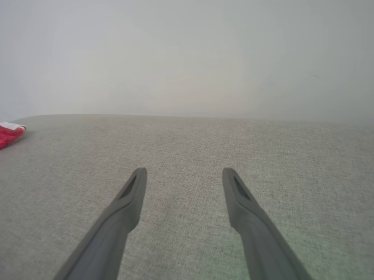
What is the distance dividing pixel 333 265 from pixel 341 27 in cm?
38.5

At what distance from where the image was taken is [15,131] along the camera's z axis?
12.00 inches

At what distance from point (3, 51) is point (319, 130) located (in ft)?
2.904

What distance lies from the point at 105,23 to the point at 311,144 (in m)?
0.499

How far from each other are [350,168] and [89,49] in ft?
1.921

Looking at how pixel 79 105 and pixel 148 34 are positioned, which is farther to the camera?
pixel 79 105

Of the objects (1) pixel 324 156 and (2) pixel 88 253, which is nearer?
(2) pixel 88 253

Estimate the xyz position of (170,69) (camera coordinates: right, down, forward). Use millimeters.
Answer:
(-38, -169, 461)

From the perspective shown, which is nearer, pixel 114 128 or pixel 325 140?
pixel 325 140

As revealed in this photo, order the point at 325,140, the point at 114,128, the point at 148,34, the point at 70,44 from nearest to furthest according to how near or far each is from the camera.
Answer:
the point at 325,140 < the point at 114,128 < the point at 148,34 < the point at 70,44

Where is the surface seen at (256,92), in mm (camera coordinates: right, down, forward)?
(152, -104, 421)

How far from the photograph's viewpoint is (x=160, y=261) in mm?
118

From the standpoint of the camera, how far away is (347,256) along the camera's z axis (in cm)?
10.8

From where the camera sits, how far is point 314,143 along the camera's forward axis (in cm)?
20.5

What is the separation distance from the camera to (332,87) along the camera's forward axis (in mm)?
370

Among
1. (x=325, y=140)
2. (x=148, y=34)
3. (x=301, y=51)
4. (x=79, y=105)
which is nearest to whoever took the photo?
(x=325, y=140)

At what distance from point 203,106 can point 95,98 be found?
0.337 metres

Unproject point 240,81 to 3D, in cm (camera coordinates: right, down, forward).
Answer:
(11.8, -12.8, 42.2)

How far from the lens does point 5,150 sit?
29.3 centimetres

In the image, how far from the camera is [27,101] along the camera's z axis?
0.678m

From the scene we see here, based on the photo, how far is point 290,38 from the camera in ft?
1.162

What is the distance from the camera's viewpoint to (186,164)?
19.1 centimetres

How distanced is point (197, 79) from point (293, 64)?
198mm
